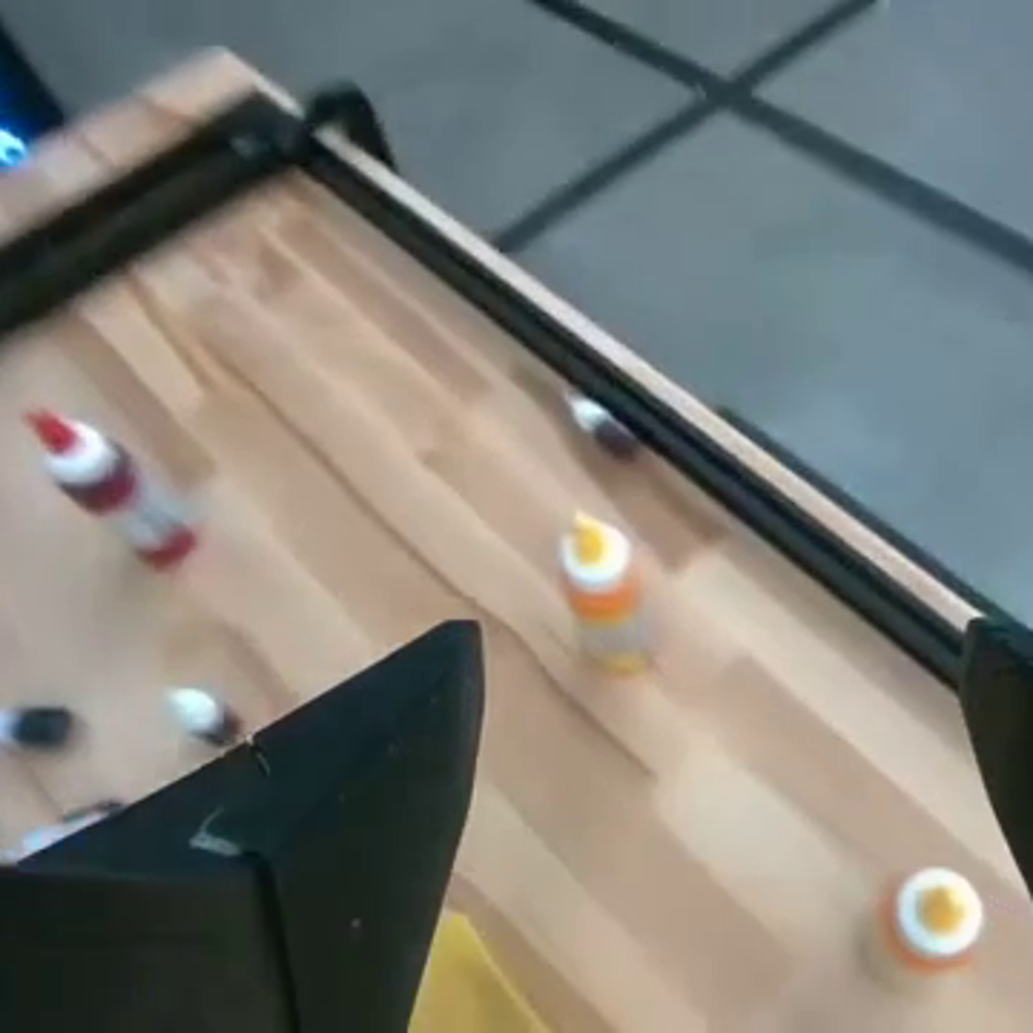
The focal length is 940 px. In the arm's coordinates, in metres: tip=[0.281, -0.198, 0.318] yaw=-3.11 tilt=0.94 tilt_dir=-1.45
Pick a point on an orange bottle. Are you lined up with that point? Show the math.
Orange bottle: at (592, 549)
Where the gripper would land, going straight down: (778, 990)
Gap right in the image: about -0.065 m
Gap up in the image: about 0.152 m
Image right, in the arm's axes = (cos(yaw), sin(yaw)) = (cos(-3.11), sin(-3.11)) = (-1.000, -0.032)
Image up, in the arm's axes = (-sin(yaw), cos(yaw)) = (0.032, -1.000)
Move = gap right * image right + gap up * image up = -0.065 * (-1.000, -0.032) + 0.152 * (0.032, -1.000) = (0.070, -0.150) m
Goal = tip + move = (0.281, -0.198) + (0.070, -0.150) = (0.351, -0.348) m
Distance to move = sqrt(0.070^2 + (-0.150)^2) = 0.166 m
Lined up (within 0.02 m)? 0.166 >= 0.02, so no
